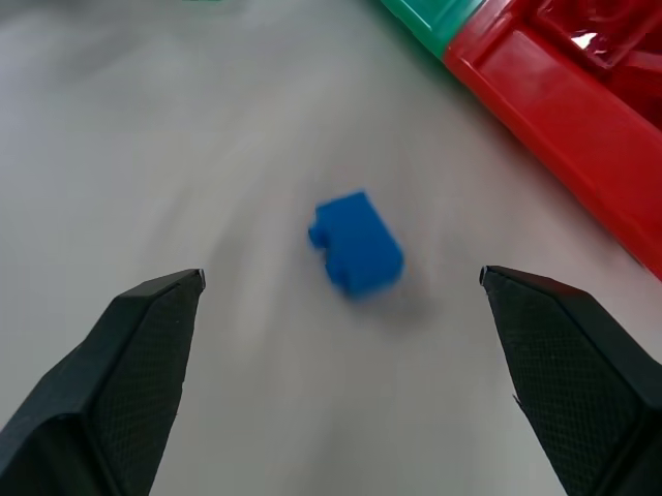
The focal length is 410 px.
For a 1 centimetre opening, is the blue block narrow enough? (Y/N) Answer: N
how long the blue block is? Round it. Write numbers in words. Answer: Four centimetres
